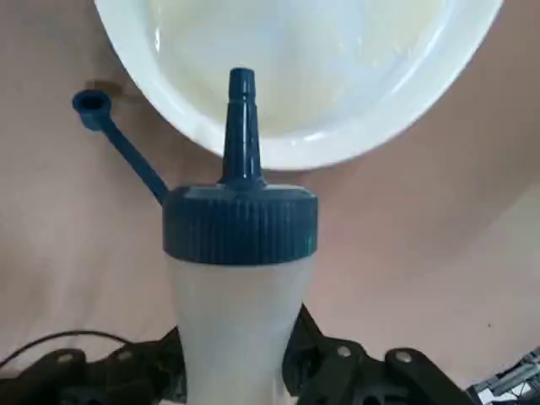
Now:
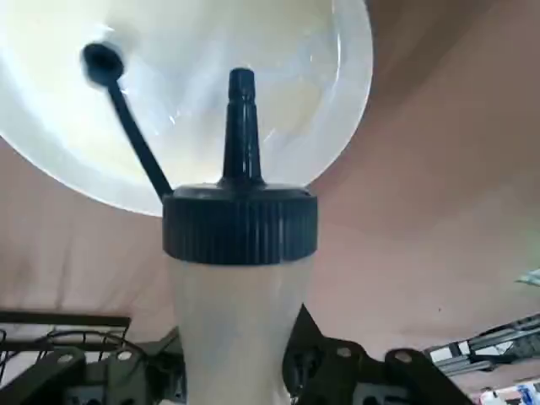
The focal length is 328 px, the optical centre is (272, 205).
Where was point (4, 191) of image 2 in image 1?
[45, 156]
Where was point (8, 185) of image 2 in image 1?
[53, 144]
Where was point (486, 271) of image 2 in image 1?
out of view
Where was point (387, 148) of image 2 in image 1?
[482, 83]
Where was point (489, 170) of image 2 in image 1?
out of view
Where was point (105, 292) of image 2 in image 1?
[132, 331]
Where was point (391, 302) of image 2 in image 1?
[445, 318]
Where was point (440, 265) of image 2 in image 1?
[500, 256]
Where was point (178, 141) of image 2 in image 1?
[281, 66]
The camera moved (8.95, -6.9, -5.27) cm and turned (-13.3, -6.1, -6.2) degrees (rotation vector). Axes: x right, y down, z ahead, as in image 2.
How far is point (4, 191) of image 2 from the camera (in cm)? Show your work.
Match in image 1: (45, 156)
Lens distortion: small
Without the rotation = (45, 156) rotated by (13.3, 6.1, 6.2) degrees = (90, 57)
Disparity in y = 57 − 191 = -134 px
Pixels from centre = 57 − 205 = -148 px
Depth = (focal length × move down − pixels from centre × move ahead) ÷ disparity = (328 × (-6.9) − (-148) × (-5.27)) ÷ (-134) = (-2263.2 − 779.96) ÷ (-134) = -3043.16 ÷ (-134) = 22.7 cm
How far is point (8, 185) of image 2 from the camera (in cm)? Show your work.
Match in image 1: (53, 144)
Lens distortion: small
Without the rotation = (53, 144) rotated by (13.3, 6.1, 6.2) degrees = (97, 44)
Disparity in y = 44 − 185 = -141 px
Pixels from centre = 44 − 205 = -161 px
Depth = (focal length × move down − pixels from centre × move ahead) ÷ disparity = (328 × (-6.9) − (-161) × (-5.27)) ÷ (-141) = (-2263.2 − 848.47) ÷ (-141) = -3111.67 ÷ (-141) = 22.1 cm
